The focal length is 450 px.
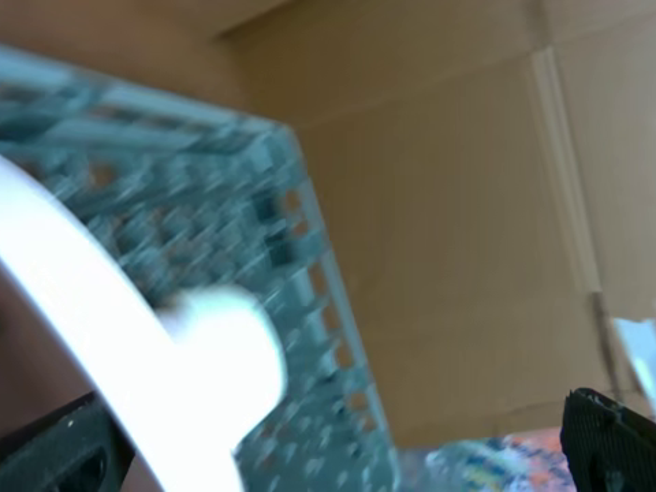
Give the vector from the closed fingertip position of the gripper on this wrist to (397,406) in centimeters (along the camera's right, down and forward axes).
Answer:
(11.6, 24.4, 66.7)

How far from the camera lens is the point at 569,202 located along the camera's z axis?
0.63 metres

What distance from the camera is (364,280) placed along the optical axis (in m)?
0.74

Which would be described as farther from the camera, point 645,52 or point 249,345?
point 645,52

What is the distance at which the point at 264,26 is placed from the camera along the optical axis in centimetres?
70.6

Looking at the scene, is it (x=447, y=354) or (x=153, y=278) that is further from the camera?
(x=447, y=354)

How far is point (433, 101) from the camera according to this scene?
2.154 feet

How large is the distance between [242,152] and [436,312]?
0.39 m

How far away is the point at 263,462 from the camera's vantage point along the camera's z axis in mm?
448

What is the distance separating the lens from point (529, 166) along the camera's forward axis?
63.6 centimetres

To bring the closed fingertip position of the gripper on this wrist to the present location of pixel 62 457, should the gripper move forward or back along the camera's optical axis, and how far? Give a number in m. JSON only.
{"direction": "back", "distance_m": 0.022}

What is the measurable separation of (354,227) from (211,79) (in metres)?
0.31

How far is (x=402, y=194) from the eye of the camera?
69.6 cm

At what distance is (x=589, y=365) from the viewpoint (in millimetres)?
662

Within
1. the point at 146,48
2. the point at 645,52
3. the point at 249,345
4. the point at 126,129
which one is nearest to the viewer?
the point at 249,345

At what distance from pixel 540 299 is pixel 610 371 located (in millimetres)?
153

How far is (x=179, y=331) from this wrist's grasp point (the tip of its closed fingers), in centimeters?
18.5

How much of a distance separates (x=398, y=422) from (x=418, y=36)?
63.0 centimetres

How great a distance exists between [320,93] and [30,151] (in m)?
0.48

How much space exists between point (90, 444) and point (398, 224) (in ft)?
2.12

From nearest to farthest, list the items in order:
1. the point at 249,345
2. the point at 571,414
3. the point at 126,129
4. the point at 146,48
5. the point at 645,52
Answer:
the point at 571,414, the point at 249,345, the point at 126,129, the point at 146,48, the point at 645,52

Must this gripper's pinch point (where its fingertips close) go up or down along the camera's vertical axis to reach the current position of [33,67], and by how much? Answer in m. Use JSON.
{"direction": "up", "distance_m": 0.126}

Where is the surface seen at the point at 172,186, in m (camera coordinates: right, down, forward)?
(-0.147, -0.057, 0.431)

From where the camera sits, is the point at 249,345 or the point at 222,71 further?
the point at 222,71

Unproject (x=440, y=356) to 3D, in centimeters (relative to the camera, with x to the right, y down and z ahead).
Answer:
(18.7, 18.2, 72.5)

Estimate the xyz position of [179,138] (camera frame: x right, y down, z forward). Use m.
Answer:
(-0.135, -0.098, 0.413)

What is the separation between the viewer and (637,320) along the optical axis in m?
0.63
